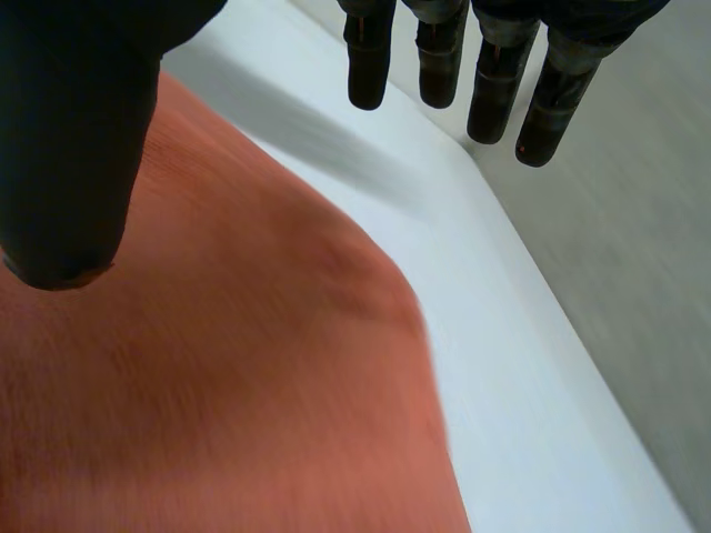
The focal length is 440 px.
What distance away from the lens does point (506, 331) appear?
16.79 inches

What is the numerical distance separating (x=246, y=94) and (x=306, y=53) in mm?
179

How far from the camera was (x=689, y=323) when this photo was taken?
548 mm

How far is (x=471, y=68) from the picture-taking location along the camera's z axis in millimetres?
706

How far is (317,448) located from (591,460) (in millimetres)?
333

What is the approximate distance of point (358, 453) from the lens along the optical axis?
0.198 m

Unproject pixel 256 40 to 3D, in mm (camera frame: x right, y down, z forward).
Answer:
(-89, -206, 404)

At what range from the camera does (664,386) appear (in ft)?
1.792

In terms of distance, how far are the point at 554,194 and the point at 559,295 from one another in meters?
0.178

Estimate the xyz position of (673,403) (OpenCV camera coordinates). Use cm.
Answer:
(39.8, 17.4, 53.5)

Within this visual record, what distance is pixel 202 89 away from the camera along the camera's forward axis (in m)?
0.299

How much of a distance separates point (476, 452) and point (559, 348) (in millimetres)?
316

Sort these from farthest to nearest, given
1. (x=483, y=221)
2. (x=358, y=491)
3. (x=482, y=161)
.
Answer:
(x=482, y=161)
(x=483, y=221)
(x=358, y=491)

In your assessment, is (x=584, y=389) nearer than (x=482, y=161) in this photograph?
Yes

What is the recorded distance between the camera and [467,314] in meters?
0.382

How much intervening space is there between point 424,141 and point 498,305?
0.286 meters

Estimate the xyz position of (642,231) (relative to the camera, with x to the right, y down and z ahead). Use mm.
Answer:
(417, -45, 621)

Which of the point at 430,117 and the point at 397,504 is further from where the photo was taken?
the point at 430,117

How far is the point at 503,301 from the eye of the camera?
18.72 inches

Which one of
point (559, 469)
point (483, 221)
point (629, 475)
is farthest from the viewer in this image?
point (483, 221)

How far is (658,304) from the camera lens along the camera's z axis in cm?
57.9

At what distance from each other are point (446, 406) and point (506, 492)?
6.3cm

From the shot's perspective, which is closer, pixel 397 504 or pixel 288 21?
pixel 397 504
